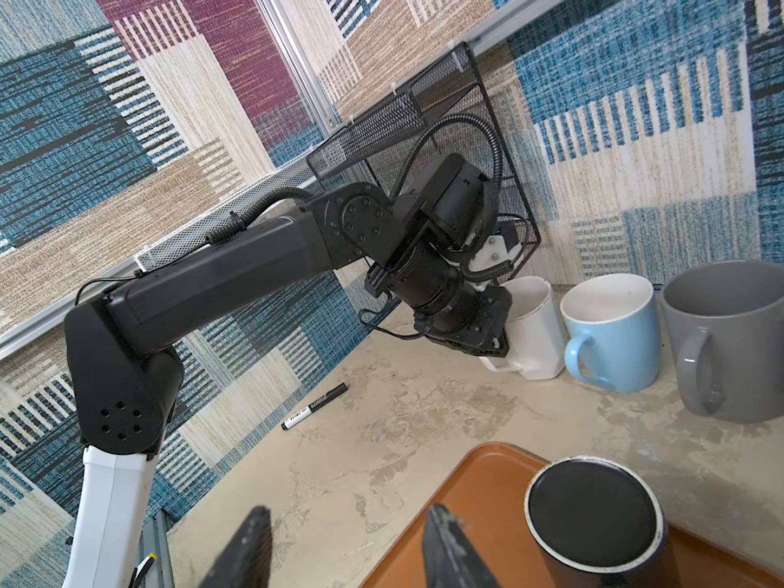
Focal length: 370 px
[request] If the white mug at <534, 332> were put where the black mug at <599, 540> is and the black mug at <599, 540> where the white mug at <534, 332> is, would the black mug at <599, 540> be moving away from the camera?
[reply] yes
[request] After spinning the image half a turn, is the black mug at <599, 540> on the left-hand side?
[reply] yes
